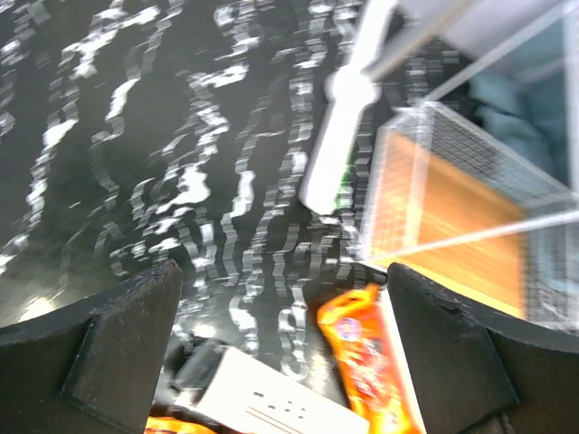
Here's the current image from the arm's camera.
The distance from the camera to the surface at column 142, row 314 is 10.5 cm.
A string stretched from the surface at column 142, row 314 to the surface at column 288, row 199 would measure 30.1 cm.
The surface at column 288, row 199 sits 39.8 cm from the camera.
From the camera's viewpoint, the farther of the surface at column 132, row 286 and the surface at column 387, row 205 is the surface at column 387, row 205.
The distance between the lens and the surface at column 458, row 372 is 8.9 cm.
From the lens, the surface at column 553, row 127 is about 60.7 cm away.
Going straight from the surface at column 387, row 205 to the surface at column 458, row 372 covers 37.2 cm.
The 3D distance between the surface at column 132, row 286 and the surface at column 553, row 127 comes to 73.6 cm.
